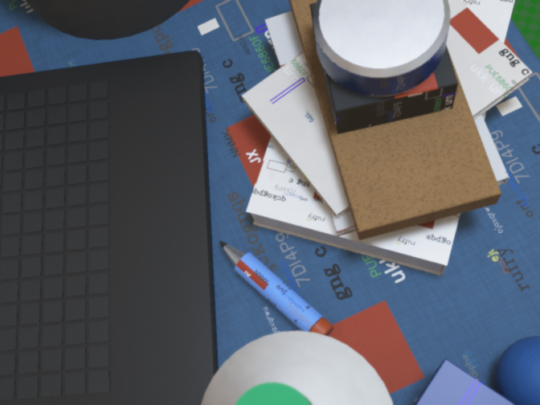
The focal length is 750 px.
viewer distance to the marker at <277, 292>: 56 cm
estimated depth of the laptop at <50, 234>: 61 cm
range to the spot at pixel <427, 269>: 57 cm
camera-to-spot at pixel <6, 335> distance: 59 cm
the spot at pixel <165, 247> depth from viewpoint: 59 cm
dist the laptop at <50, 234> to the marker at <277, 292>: 20 cm
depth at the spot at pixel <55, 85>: 65 cm
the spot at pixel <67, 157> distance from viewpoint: 63 cm
